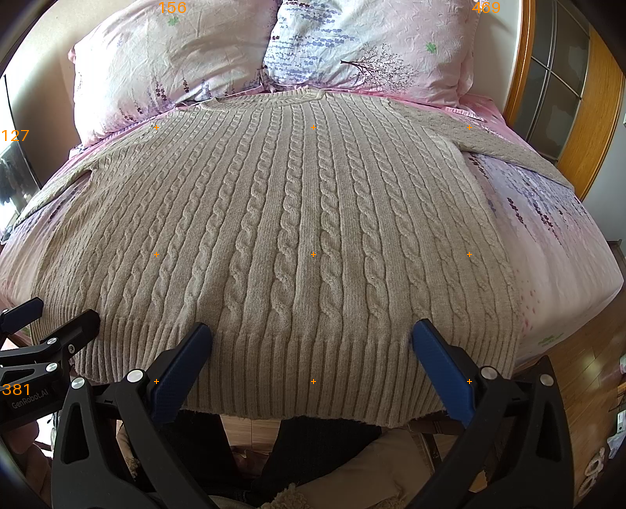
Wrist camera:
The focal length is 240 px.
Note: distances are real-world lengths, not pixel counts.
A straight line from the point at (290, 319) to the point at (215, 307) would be forty millimetres long.
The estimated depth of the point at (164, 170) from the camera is two hundred seven millimetres.
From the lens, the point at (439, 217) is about one hundred sixty-one millimetres away.
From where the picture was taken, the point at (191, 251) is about one hundred forty-one millimetres away.
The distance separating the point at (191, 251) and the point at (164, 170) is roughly one hundred thirty-two millimetres.
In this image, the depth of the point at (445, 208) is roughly one hundred sixty-seven millimetres.
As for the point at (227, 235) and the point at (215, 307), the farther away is the point at (227, 235).
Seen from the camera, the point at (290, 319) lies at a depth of one hundred fifteen millimetres.
